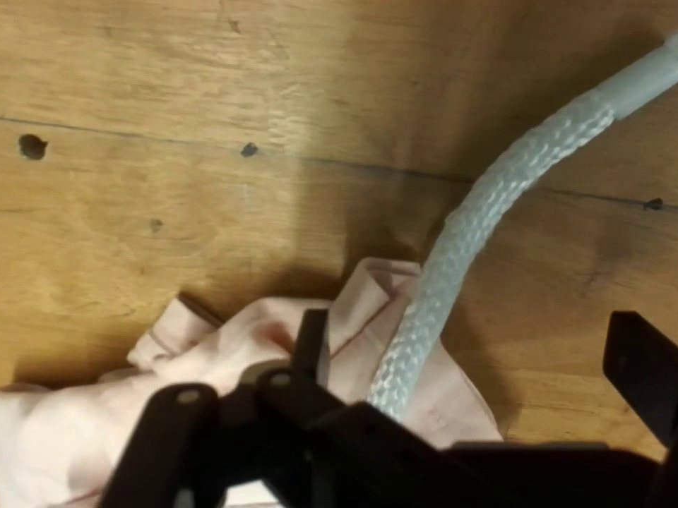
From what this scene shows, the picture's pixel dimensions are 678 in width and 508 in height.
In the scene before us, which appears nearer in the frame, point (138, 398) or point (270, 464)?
point (270, 464)

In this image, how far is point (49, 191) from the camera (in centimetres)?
19.8

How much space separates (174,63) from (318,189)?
0.207ft

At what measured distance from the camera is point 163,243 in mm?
203

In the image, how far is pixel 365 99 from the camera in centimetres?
17.5

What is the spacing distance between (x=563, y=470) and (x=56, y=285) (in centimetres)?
19.9

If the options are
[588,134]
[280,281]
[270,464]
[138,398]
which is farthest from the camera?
[280,281]

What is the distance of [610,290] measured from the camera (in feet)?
0.639

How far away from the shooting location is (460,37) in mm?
164

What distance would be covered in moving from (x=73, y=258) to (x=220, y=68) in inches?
3.80

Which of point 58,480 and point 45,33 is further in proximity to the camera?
point 58,480

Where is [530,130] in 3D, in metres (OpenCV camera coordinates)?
(0.064, -0.041, 0.171)

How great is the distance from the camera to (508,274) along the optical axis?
0.196m

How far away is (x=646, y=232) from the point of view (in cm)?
18.5

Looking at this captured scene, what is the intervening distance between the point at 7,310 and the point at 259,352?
11.8 cm

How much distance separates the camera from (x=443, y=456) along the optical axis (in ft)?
0.275

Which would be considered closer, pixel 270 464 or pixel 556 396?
pixel 270 464

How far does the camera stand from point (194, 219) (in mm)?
198

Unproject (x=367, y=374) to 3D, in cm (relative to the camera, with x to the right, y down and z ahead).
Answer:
(1.0, 4.1, 17.6)

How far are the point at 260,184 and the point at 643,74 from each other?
0.429 feet

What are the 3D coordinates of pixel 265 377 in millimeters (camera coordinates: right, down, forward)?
(-16, 28, 116)

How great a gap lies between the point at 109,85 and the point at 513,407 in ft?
0.660

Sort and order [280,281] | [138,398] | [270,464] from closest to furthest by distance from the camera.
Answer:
[270,464]
[138,398]
[280,281]
